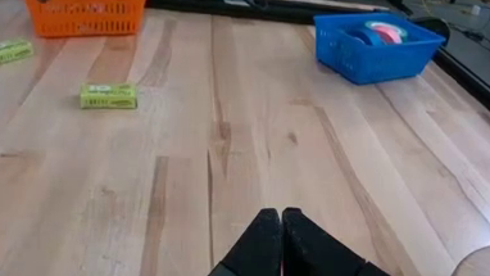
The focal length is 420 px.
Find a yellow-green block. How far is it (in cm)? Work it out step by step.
Pixel: (101, 96)
Edge pixels: (80, 96), (136, 96)
Span in pixels = 136 − 80 = 56 px
Physical span ≈ 5.2 cm
Depth = focal length × physical span ÷ span in pixels = 420 × 5.2 ÷ 56 = 39.0 cm
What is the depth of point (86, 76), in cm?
45.3
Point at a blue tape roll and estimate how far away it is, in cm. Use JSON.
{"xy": [367, 35], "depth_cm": 51.6}
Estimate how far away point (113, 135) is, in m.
0.37
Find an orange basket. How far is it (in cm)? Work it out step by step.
Pixel: (76, 14)
Edge pixels: (27, 3), (144, 3)
Span in pixels = 144 − 27 = 117 px
Physical span ≈ 13.8 cm
Depth = focal length × physical span ÷ span in pixels = 420 × 13.8 ÷ 117 = 49.5 cm
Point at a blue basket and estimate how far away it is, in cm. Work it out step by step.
Pixel: (370, 64)
Edge pixels: (316, 51), (439, 45)
Span in pixels = √((439 − 316)² + (51 − 45)²) = 123 px
Physical span ≈ 16.0 cm
Depth = focal length × physical span ÷ span in pixels = 420 × 16.0 ÷ 123 = 54.6 cm
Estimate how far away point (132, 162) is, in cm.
34.2
